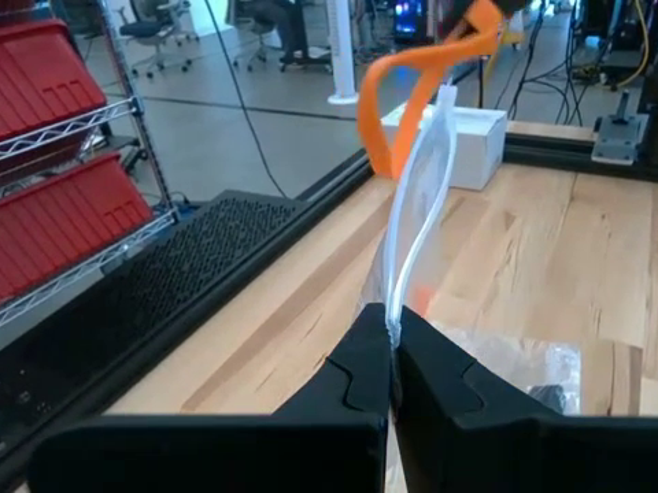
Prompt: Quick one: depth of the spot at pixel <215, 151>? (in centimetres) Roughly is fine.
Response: 297 cm

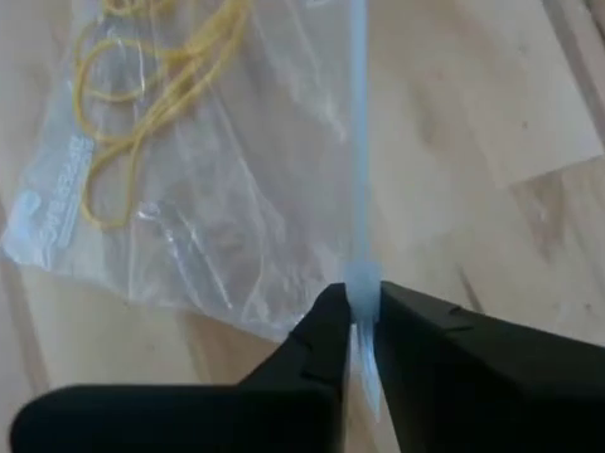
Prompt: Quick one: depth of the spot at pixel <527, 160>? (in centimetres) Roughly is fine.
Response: 15 cm

